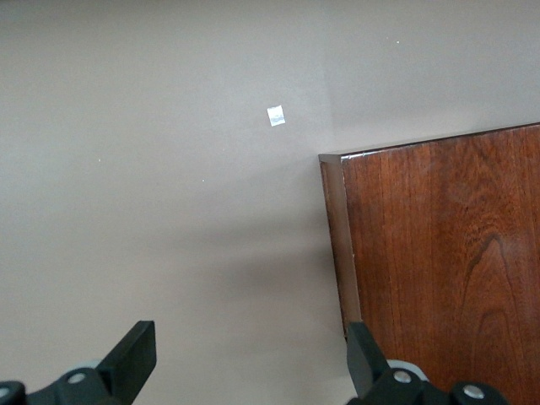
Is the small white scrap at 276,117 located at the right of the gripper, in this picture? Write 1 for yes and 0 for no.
1

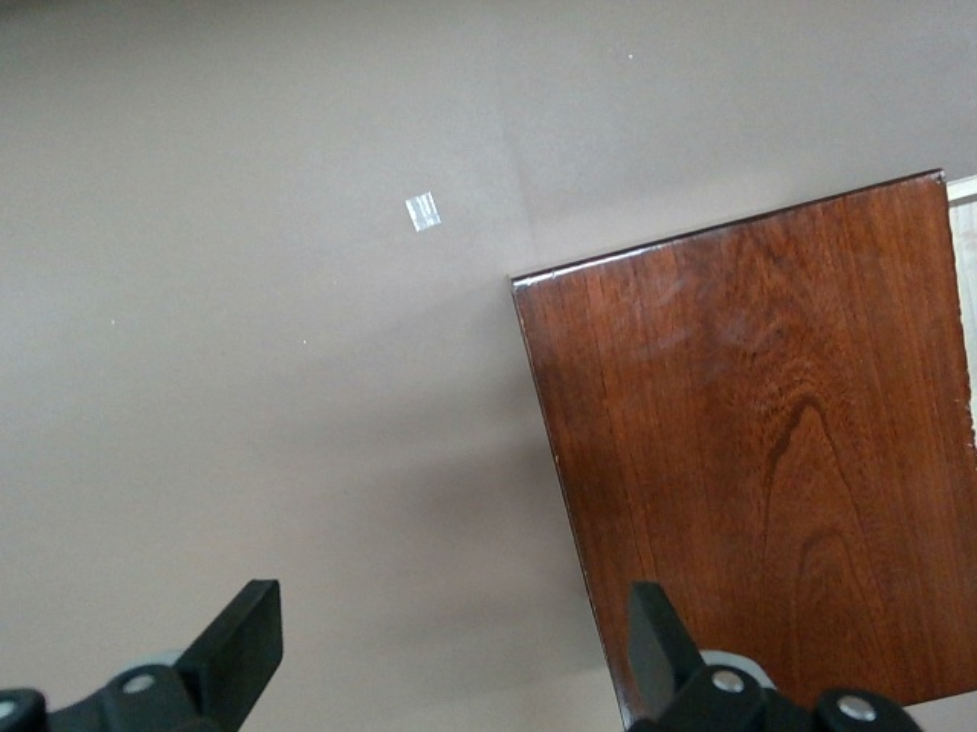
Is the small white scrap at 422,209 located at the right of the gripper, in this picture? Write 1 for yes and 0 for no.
0

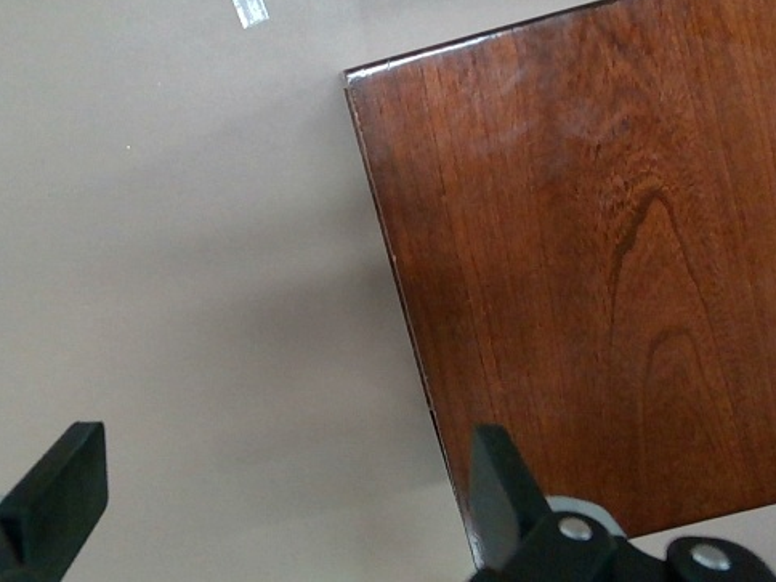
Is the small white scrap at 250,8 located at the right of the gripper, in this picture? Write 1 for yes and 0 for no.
0

